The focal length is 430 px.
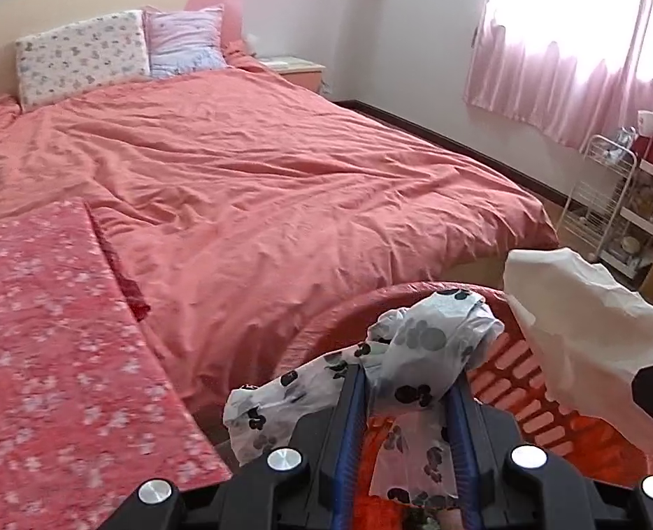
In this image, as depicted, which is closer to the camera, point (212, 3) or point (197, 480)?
point (197, 480)

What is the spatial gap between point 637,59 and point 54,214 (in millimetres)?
2324

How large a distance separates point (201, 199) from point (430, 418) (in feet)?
2.997

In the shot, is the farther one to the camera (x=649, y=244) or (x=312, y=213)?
(x=649, y=244)

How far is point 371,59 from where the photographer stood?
2.958 metres

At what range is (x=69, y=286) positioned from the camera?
1.005 feet

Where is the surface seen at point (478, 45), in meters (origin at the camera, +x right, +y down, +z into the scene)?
(0.856, -1.335, 2.229)

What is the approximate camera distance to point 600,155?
163.7 cm

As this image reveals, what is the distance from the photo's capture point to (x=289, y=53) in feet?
8.731

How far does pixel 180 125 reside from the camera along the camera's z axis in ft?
4.547

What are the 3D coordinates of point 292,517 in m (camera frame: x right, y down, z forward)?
(-0.008, 0.043, 0.066)

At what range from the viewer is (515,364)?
1.184 ft

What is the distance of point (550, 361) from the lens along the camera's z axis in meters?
0.174

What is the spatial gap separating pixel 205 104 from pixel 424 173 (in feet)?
3.082

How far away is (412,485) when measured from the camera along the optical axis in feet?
0.368

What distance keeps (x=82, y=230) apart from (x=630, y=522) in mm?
440

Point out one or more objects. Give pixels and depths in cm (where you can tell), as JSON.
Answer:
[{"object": "orange laundry basket", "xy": [522, 374], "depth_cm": 35.8}, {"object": "flowered red cover", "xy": [25, 346]}]

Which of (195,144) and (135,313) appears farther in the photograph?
(195,144)
